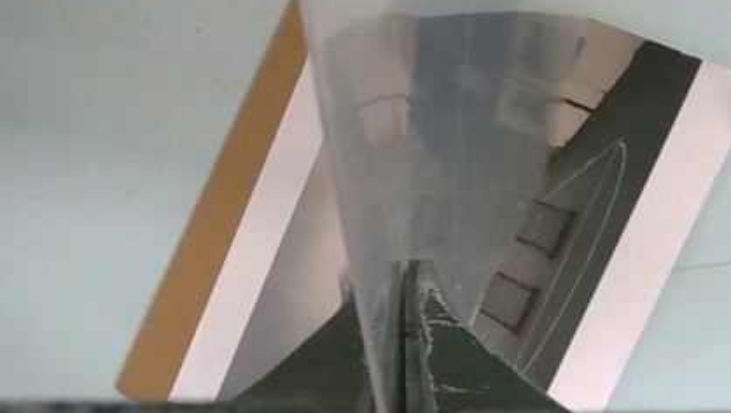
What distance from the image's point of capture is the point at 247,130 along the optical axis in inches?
23.39

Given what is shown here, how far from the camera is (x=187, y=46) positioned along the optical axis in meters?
0.615

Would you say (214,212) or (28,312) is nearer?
(214,212)

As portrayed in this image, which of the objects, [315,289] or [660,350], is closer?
[660,350]

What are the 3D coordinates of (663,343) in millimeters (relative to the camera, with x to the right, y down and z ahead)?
(195, 89, 482)

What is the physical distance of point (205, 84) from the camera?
1.998 ft

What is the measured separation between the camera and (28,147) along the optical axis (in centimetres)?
67.8

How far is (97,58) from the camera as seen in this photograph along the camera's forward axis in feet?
2.132

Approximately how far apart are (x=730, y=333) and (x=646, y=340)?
0.170ft

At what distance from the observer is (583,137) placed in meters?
0.497

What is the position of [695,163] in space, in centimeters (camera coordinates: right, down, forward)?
(21.2, -2.8, 47.0)

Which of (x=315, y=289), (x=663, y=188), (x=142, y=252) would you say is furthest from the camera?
(x=142, y=252)

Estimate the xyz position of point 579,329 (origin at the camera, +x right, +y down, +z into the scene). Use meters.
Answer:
(0.144, 0.082, 0.500)

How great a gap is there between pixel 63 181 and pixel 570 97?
1.424ft

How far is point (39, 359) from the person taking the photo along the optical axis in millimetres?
677

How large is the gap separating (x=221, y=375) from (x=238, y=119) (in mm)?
201

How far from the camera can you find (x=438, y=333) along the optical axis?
0.335 ft

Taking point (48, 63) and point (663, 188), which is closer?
point (663, 188)

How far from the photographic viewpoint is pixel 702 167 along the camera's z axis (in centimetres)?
46.9

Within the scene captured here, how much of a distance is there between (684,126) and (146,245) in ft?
1.397

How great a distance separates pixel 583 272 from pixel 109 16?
0.441m

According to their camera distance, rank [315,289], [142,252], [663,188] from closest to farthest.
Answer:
1. [663,188]
2. [315,289]
3. [142,252]
